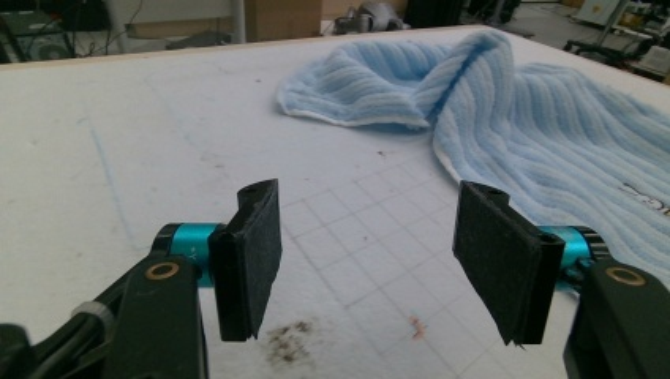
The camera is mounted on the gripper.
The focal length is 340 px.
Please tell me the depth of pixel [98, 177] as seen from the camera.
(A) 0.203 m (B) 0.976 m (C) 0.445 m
(A) 0.203 m
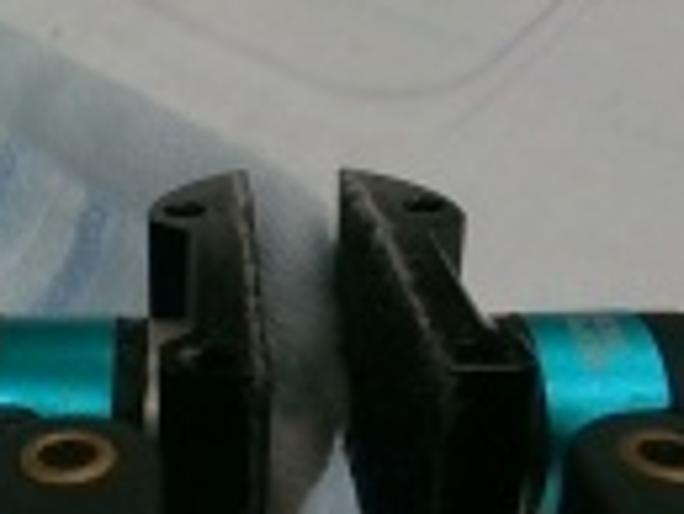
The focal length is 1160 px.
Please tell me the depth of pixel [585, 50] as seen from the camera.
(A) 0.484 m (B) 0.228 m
(B) 0.228 m
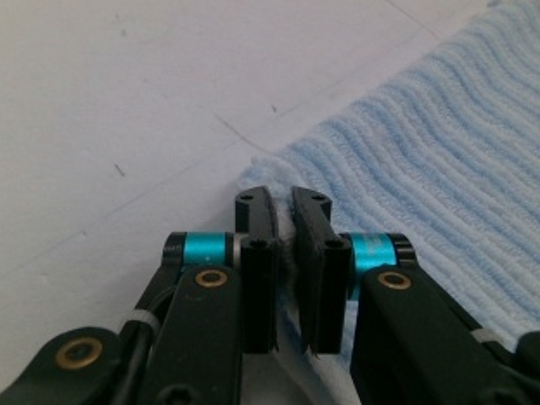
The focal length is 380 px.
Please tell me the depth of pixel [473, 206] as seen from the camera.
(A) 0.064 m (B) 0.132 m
(B) 0.132 m
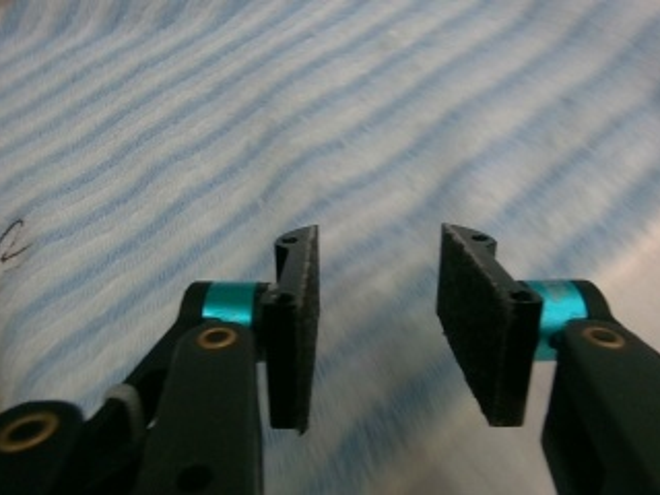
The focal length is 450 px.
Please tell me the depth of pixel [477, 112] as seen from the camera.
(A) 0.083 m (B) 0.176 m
(B) 0.176 m
